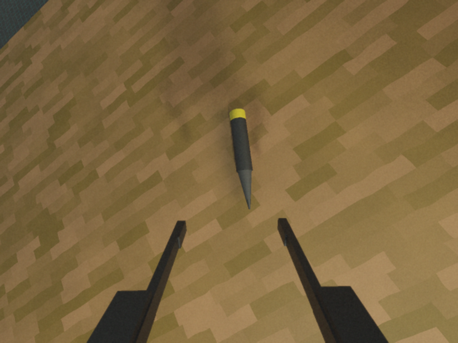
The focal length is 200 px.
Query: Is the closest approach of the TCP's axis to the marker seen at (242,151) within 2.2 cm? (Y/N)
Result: N
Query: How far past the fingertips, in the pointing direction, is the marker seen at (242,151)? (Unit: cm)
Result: It's 8.1 cm.
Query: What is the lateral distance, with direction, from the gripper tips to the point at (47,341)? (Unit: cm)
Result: Approximately 24.4 cm to the left.
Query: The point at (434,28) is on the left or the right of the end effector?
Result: Right, as far as I can tell.
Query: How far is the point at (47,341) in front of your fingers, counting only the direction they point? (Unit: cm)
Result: Something like 5.3 cm.
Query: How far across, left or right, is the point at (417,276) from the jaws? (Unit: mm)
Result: About 158 mm to the right.
